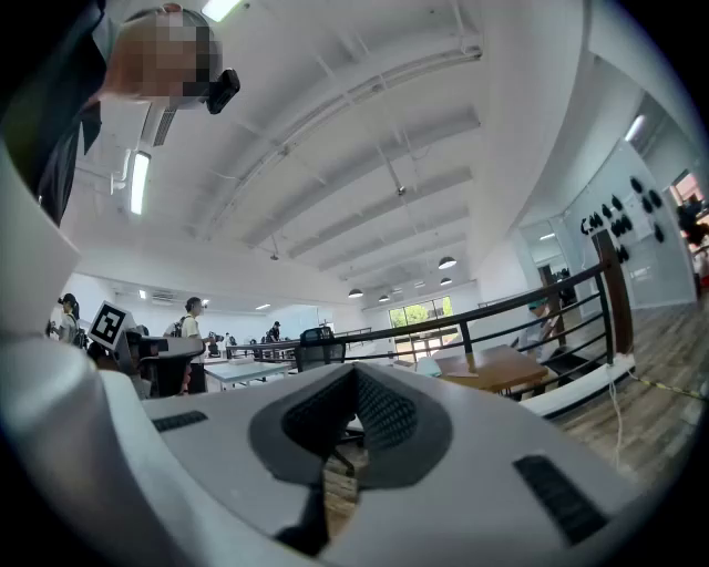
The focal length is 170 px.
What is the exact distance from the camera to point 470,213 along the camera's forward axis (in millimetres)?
4176

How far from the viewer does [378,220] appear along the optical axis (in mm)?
4386

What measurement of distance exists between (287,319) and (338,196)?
4.546 meters

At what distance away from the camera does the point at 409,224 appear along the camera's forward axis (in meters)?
4.685

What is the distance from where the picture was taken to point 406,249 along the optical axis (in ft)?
18.973

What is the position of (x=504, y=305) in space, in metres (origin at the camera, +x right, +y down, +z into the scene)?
(1.177, 0.210, 1.030)

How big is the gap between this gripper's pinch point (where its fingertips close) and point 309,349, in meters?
1.614

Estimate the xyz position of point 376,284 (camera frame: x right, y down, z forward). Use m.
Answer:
(0.891, 0.231, 6.495)

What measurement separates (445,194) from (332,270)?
182.22 inches

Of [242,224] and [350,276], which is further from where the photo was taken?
[350,276]

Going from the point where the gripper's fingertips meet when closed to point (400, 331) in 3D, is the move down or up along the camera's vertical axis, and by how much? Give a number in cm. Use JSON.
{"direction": "down", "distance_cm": 42.0}

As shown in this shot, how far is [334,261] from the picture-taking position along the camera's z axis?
237.44 inches

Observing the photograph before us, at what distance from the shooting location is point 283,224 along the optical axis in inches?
137.51

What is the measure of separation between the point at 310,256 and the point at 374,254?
2.235 metres

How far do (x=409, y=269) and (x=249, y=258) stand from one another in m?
5.422

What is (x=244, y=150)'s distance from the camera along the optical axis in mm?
1718

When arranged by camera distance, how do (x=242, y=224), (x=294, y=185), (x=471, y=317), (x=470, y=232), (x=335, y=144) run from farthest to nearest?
(x=470, y=232)
(x=242, y=224)
(x=294, y=185)
(x=335, y=144)
(x=471, y=317)

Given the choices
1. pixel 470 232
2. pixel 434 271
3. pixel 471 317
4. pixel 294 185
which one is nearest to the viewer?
pixel 471 317

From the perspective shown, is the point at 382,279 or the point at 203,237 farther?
the point at 382,279

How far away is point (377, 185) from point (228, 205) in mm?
2903

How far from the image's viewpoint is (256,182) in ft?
7.268

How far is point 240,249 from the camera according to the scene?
392.6 centimetres

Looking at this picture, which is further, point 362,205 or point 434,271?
point 434,271

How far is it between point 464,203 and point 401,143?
286.6 cm

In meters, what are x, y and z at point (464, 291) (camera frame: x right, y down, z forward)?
(4.124, 0.507, 5.513)

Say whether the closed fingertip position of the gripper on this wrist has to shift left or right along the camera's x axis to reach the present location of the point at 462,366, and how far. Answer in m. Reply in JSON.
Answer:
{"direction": "right", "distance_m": 0.642}

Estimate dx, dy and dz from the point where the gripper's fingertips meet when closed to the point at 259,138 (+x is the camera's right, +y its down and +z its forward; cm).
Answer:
(-122.7, -189.2, 153.9)
